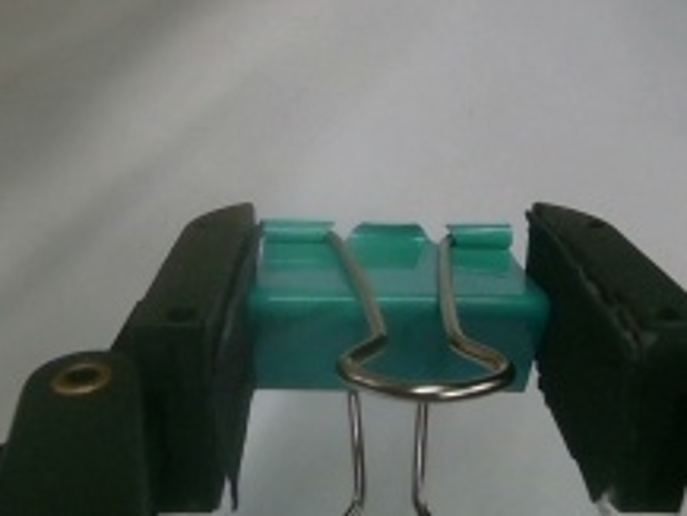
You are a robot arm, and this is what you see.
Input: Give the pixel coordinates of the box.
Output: not in this picture
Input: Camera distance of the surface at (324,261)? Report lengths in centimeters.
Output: 9.7
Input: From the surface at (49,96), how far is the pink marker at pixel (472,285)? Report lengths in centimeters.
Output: not in the image
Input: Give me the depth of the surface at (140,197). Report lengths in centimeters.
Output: 19.0
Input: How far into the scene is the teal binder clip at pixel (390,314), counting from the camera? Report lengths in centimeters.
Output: 8.8
